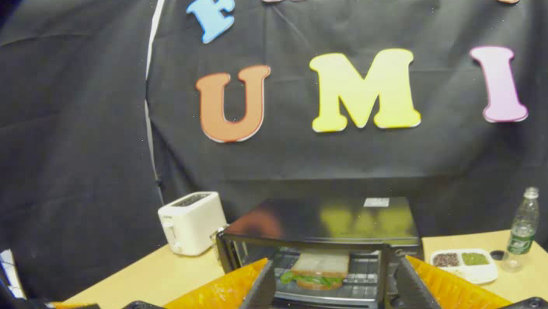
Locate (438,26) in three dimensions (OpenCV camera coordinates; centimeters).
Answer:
(53.0, -52.3, 61.9)

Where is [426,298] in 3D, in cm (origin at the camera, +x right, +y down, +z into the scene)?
(6.2, 7.2, 7.6)

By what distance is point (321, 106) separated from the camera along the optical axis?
0.813 meters

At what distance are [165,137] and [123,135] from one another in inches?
8.03

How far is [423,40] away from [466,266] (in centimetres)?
80.0

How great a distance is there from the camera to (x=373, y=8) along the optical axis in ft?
2.333

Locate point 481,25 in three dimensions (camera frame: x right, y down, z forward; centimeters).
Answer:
(68.4, -54.5, 53.3)

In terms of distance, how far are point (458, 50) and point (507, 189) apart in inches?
22.49

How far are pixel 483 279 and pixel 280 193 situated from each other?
2.300 feet

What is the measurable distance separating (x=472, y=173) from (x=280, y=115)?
2.272 ft

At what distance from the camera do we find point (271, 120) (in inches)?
34.27

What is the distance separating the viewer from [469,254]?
17.83 inches

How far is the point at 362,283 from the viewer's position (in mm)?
414

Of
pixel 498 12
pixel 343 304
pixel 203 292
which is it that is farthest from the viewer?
pixel 498 12

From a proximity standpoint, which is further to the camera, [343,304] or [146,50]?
[146,50]

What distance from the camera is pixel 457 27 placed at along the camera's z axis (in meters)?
0.583

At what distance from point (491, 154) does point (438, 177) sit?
211mm

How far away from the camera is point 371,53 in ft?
2.411

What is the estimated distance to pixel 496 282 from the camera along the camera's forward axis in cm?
30.4

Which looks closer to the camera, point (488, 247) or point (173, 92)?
point (488, 247)

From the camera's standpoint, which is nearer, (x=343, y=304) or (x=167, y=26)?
(x=343, y=304)

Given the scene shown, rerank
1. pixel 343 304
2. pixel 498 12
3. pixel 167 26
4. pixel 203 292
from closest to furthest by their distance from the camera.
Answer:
pixel 203 292
pixel 343 304
pixel 498 12
pixel 167 26

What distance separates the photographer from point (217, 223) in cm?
81.3
